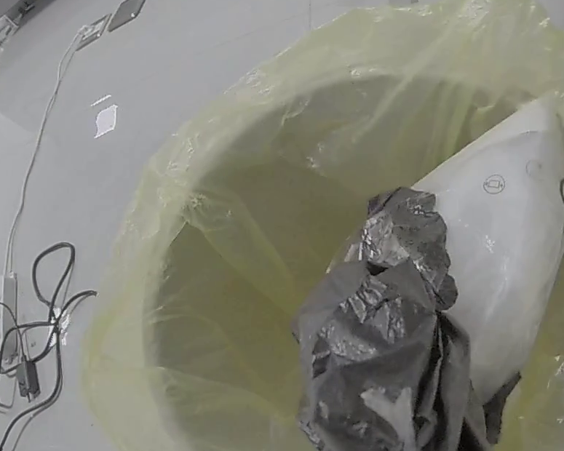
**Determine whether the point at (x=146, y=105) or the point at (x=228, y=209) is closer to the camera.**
point at (x=228, y=209)

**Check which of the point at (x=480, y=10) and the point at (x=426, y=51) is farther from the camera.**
point at (x=426, y=51)

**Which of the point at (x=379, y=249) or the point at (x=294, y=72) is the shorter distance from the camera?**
point at (x=379, y=249)

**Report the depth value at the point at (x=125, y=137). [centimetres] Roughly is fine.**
74

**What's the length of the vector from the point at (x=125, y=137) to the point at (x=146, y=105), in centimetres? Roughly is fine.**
8

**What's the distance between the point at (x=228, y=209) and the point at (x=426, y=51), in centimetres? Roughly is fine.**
13

